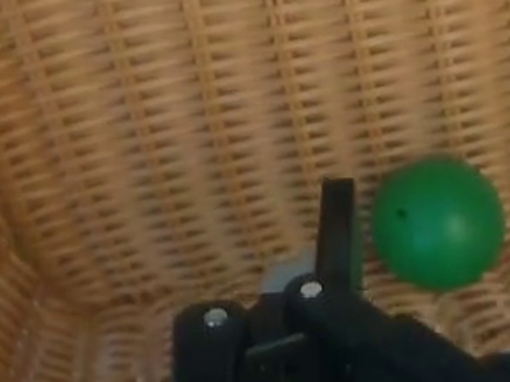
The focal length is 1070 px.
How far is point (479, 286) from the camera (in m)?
0.366
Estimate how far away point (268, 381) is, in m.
0.174
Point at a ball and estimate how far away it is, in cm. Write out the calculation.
Location: (438, 222)
Opposite edges: (413, 162), (462, 286)
Size in the image = sqrt((462 - 413)^2 + (286 - 162)^2) = 133 px
Real size ≈ 4.4 cm
Distance = focal length * real size / size in the image = 1070 * 4.4 / 133 = 35.4 cm
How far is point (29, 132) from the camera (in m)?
0.352
